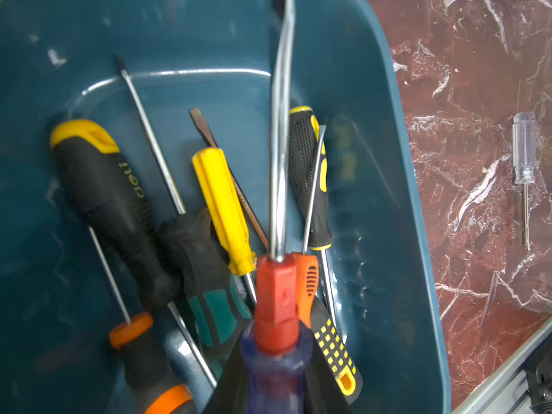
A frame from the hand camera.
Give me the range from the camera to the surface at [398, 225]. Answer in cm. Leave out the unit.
12.1
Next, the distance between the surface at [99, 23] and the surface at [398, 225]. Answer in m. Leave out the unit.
0.159
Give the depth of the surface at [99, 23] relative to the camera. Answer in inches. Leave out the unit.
3.7
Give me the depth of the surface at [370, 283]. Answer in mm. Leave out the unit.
148
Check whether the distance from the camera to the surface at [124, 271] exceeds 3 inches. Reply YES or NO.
YES.
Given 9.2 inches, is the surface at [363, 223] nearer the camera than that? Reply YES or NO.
YES.
